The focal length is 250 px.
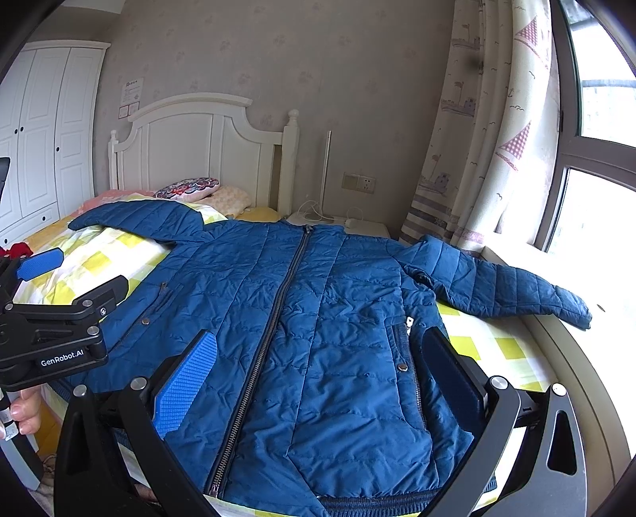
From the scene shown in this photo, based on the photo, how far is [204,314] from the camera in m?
0.305

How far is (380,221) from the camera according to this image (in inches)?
53.74

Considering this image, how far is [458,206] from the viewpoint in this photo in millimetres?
766

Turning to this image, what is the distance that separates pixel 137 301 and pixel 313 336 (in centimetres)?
28.2

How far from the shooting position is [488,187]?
52.1 cm

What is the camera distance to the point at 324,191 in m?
1.258

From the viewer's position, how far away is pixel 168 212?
1.749 feet

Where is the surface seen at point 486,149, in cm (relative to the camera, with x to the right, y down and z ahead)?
(46.4, -31.7, 51.1)

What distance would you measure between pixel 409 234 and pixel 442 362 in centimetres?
105.0

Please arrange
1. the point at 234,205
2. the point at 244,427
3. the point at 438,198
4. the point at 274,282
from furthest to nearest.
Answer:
1. the point at 234,205
2. the point at 438,198
3. the point at 274,282
4. the point at 244,427

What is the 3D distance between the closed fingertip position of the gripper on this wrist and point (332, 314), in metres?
0.220

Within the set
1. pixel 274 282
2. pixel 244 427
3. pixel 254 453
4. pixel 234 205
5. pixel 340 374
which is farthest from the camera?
pixel 234 205

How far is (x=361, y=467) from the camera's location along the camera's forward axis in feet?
0.480

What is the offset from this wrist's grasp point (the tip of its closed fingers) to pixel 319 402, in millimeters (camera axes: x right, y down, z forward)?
(-2, 98, 81)

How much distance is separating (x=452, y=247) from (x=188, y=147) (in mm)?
1505

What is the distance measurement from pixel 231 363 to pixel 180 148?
1.526 metres

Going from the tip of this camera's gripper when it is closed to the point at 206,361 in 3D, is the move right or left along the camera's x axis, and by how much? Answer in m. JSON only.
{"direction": "left", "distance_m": 0.053}

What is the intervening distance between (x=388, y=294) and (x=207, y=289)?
29.4cm

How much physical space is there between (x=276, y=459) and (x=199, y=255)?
0.417 meters

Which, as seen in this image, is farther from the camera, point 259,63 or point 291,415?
point 259,63

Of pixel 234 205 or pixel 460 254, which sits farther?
pixel 234 205

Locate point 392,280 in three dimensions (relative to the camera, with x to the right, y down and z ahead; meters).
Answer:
(0.134, 0.030, 0.434)

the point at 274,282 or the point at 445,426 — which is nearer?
the point at 445,426

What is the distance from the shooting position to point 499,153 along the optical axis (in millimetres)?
466

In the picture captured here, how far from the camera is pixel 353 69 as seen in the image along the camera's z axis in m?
1.010

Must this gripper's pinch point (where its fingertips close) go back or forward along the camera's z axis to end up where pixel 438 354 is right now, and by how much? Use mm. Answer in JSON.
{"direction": "back", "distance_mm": 40}

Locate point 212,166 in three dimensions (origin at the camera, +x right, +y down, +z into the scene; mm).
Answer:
(-640, -581, 1284)
